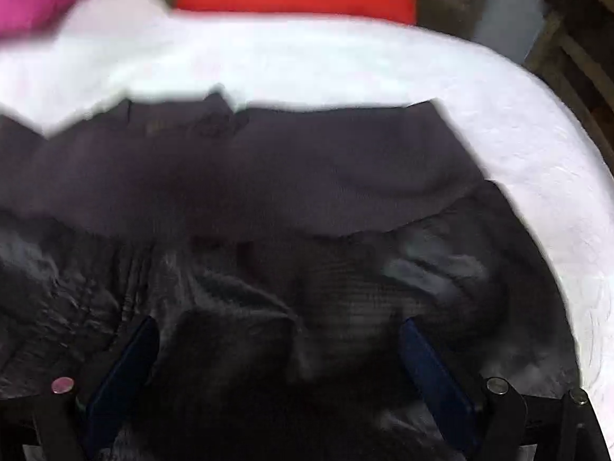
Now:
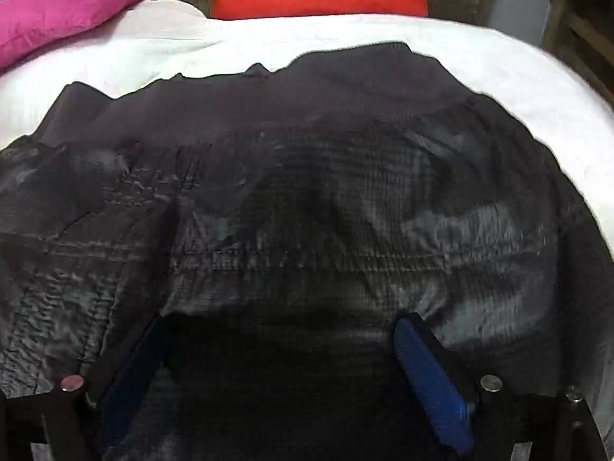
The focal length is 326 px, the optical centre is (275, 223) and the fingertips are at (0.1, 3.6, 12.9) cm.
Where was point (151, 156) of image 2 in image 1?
[83, 258]
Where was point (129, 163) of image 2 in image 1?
[59, 265]
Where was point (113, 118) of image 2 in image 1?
[44, 174]
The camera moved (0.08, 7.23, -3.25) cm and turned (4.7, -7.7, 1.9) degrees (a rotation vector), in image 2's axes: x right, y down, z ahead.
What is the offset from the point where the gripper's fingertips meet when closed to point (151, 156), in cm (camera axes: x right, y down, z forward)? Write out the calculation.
Same point in image 1: (83, 258)
Lens distortion: noticeable, but triangulation still works here
With the camera's turn undone = (83, 258) rotated by (-4.7, 7.7, -1.9) degrees = (138, 288)
Parallax in y = 288 - 156 = 132 px
Pixels from centre = 288 - 223 = 65 px
Depth = (focal length · move down - pixels from centre · move ahead) / parallax = (326 · 7.23 - 65 · (-3.25)) / 132 = (2356.98 - (-211.25)) / 132 = 2568.23 / 132 = 19.5 cm
Right of the camera ≈ -7.9 cm
Down from the camera ≈ -4.3 cm
From the fingertips = (right, down, depth) - fingertips = (-7.9, -4.3, 19.5) - (0.1, 3.6, 12.9) = (-8.0, -7.9, 6.6) cm
Between the fingers? no
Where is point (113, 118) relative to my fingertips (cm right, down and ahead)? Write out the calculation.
Same point in image 1: (44, 174)
Lens distortion: noticeable, but triangulation still works here
With the camera's turn undone = (44, 174) rotated by (-4.7, 7.7, -1.9) degrees = (105, 210)
Parallax in y = 210 - 118 = 92 px
Pixels from centre = 210 - 223 = -13 px
Depth = (focal length · move down - pixels from centre · move ahead) / parallax = (326 · 7.23 - (-13) · (-3.25)) / 92 = (2356.98 - 42.25) / 92 = 2314.73 / 92 = 25.2 cm
Right of the camera ≈ -14.4 cm
Down from the camera ≈ -9.2 cm
From the fingertips = (right, down, depth) - fingertips = (-14.4, -9.2, 25.2) - (0.1, 3.6, 12.9) = (-14.5, -12.8, 12.3) cm
Between the fingers? no
